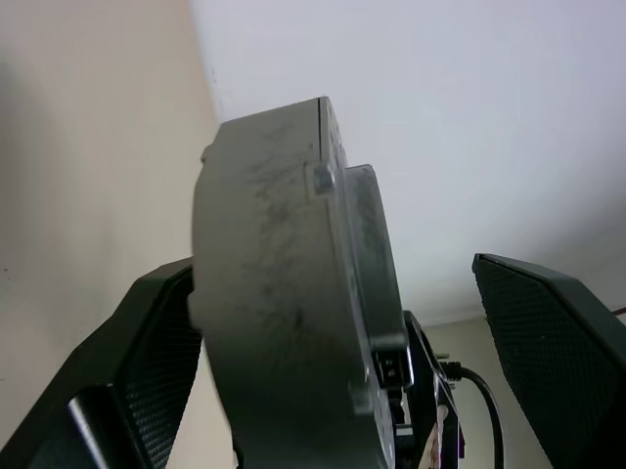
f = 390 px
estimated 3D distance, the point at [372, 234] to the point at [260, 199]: 3 centimeters
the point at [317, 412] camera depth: 6 centimeters
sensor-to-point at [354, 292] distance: 7 centimeters
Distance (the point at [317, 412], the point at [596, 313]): 5 centimeters
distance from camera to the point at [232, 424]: 7 centimeters
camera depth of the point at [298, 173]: 7 centimeters
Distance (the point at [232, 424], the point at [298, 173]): 5 centimeters
